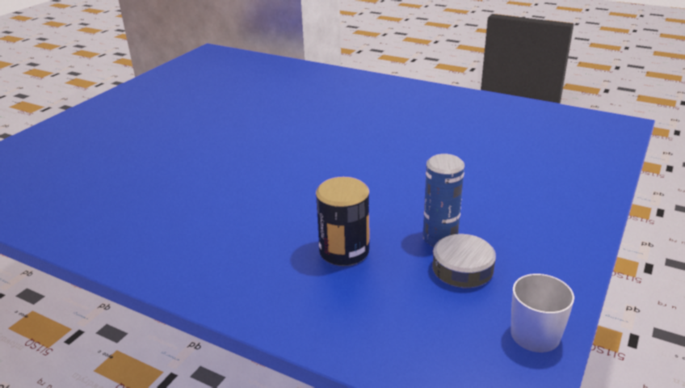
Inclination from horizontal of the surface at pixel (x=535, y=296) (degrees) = 86
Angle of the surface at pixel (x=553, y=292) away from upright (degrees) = 3
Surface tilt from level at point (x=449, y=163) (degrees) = 0
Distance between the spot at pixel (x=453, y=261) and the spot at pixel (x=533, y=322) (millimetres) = 152
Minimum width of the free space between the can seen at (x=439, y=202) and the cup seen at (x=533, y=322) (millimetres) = 161
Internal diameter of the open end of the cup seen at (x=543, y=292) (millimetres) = 66
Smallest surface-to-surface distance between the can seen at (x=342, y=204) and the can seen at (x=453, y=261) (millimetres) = 94
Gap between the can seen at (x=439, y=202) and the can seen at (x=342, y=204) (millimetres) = 84
